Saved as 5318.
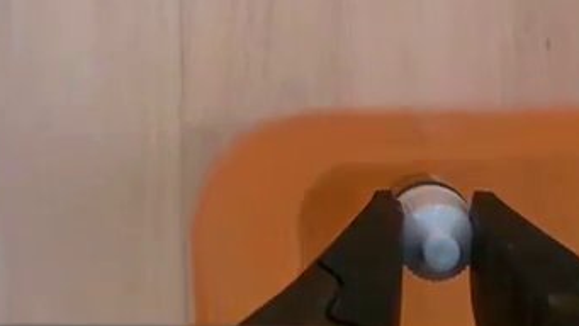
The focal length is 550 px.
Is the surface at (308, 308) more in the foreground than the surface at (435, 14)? yes
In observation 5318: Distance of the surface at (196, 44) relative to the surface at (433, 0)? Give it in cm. Close to 6.7 cm.
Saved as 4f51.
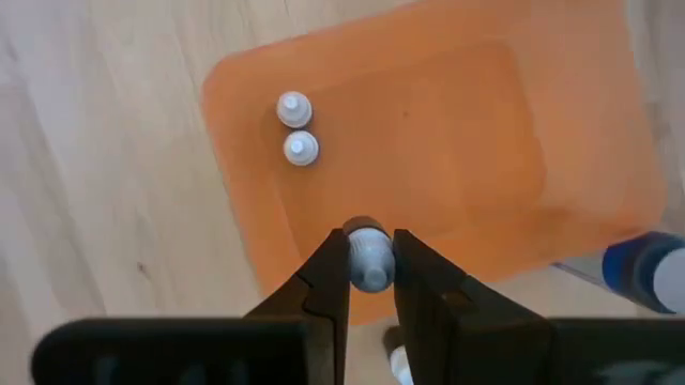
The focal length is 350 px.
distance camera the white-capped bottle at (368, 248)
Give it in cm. The camera is 9.7 cm from the white-capped bottle at (368, 248).
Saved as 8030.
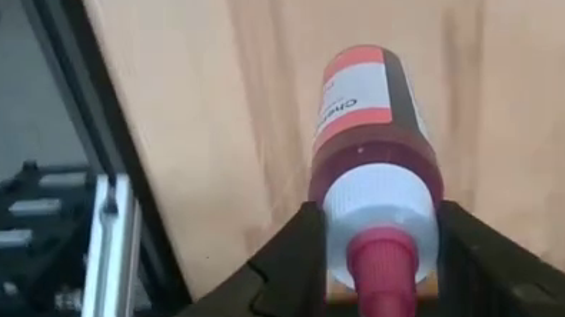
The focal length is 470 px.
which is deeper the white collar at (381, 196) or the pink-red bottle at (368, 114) The pink-red bottle is the farther one.
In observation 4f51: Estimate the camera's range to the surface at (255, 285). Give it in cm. 21.6 cm from the camera.
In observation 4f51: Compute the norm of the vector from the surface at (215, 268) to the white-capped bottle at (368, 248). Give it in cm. About 14.8 cm, straight-line.
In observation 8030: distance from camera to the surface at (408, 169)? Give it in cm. Around 9.9 cm.
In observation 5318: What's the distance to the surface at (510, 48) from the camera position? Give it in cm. 14.6 cm from the camera.
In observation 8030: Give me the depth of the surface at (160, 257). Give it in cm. Approximately 30.8 cm.
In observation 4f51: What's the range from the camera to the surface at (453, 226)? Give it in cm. Somewhere near 21.9 cm.
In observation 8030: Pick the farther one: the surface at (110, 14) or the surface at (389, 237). The surface at (110, 14) is deeper.
